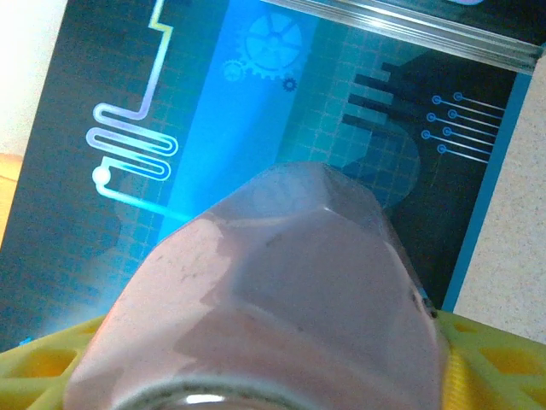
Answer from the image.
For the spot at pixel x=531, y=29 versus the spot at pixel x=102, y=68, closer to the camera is the spot at pixel x=531, y=29.
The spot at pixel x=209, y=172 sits 696 millimetres from the camera.
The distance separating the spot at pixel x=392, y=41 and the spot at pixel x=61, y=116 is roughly 713 millimetres.
